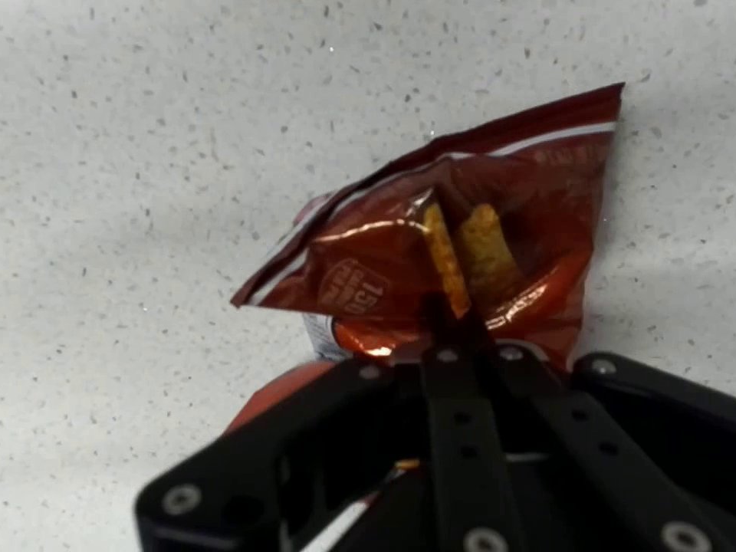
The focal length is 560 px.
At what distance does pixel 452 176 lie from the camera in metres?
0.159

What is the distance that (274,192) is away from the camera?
200 millimetres

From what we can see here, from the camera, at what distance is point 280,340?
227mm

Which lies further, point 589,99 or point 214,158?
point 214,158

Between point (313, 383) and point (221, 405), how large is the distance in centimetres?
14.3

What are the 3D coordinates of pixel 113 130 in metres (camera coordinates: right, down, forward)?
(-0.091, -0.052, 0.195)

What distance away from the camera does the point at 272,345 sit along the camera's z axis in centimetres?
22.8

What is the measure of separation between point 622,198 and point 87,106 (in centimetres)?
18.7

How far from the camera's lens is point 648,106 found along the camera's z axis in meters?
0.180

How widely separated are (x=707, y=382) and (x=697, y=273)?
48mm

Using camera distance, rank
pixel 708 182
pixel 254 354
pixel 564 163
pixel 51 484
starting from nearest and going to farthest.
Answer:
1. pixel 564 163
2. pixel 708 182
3. pixel 254 354
4. pixel 51 484

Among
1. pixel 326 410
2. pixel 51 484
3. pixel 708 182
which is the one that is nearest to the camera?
pixel 326 410

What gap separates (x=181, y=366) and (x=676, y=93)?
0.684ft

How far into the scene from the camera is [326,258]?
160 millimetres

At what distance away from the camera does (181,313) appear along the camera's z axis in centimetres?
22.5

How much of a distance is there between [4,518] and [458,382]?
29.1 cm

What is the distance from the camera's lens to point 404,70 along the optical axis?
0.180 meters

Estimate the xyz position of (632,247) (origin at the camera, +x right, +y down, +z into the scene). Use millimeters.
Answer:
(92, -10, 200)

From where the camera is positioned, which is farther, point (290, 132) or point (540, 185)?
point (290, 132)

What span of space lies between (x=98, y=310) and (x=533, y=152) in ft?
0.586

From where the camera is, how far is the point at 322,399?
110 millimetres

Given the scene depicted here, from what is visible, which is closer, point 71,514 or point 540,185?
point 540,185

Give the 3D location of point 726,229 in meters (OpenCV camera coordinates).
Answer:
(0.121, -0.016, 0.195)
